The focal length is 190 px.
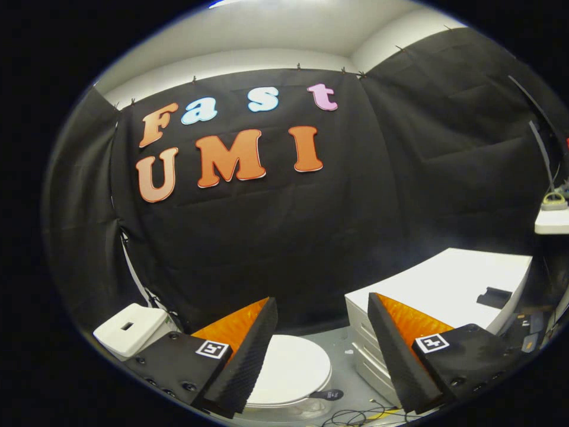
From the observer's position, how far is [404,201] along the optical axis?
3.389 feet

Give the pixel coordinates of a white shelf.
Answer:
(567, 223)

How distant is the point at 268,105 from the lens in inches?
40.97

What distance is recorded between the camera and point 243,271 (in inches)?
41.04

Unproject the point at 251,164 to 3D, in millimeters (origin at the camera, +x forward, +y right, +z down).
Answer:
(1007, -183, -298)

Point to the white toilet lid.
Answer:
(291, 369)

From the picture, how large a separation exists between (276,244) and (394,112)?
1212 mm

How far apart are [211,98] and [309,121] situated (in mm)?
685

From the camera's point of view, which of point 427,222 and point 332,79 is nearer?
point 427,222

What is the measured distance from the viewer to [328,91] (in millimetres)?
1105

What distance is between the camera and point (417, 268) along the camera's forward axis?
1.525 ft

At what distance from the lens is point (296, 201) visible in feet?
3.399

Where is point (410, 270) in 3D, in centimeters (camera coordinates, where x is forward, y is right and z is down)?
(46.7, 36.9, 19.7)

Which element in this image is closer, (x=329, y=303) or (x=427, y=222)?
(x=427, y=222)

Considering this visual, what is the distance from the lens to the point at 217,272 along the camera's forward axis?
1040 mm

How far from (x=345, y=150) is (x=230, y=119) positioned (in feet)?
2.380

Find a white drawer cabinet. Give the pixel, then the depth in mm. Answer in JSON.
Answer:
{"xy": [451, 284], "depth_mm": 310}

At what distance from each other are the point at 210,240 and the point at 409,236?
3.915ft

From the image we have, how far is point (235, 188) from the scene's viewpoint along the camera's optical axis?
1000 mm
